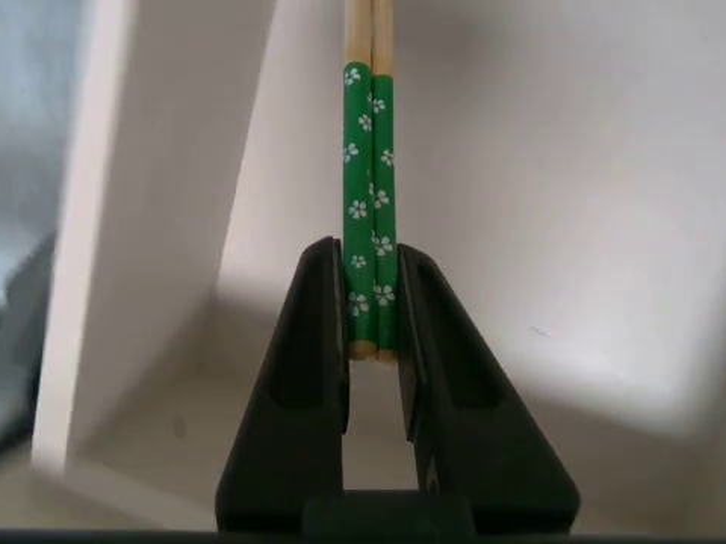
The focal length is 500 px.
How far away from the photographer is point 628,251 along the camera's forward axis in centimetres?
30.4

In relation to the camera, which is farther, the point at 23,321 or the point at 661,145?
the point at 23,321

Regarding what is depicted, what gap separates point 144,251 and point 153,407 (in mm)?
100

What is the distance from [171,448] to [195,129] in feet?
0.553

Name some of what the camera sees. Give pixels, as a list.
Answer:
- chopsticks (369, 212)

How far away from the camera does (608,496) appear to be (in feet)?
1.058

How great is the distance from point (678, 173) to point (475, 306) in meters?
0.137

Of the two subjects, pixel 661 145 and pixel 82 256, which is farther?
pixel 661 145

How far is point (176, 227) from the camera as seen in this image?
0.264m

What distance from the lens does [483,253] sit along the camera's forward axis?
0.311m

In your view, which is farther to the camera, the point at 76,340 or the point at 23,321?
the point at 23,321

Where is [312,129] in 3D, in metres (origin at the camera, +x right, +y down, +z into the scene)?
(-0.033, -0.089, 0.306)

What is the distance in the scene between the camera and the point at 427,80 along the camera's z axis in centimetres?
30.2

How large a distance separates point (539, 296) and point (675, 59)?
14.9 cm

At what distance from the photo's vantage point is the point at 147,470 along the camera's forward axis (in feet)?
0.759

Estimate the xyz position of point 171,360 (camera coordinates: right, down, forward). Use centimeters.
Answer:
(-11.9, 5.5, 29.8)

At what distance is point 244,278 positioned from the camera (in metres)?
0.330

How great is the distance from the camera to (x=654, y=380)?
0.312 meters
